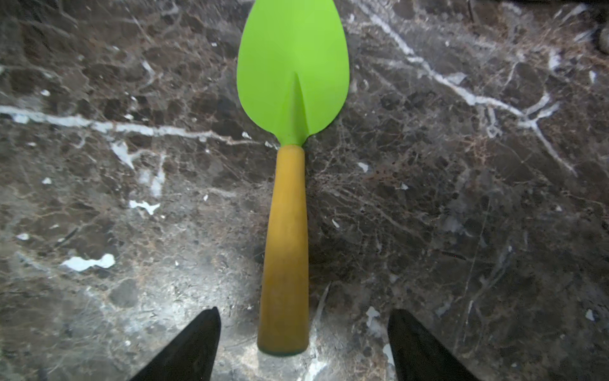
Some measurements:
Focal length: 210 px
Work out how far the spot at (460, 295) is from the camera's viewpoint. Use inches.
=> about 5.6 in
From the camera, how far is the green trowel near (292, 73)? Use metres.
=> about 0.138 m
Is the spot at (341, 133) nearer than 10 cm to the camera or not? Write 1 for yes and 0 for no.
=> 0
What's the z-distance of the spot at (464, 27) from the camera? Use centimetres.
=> about 15.5 cm
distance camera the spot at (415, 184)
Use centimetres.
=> about 14.5 cm
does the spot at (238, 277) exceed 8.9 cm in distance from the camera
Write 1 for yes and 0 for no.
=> 1
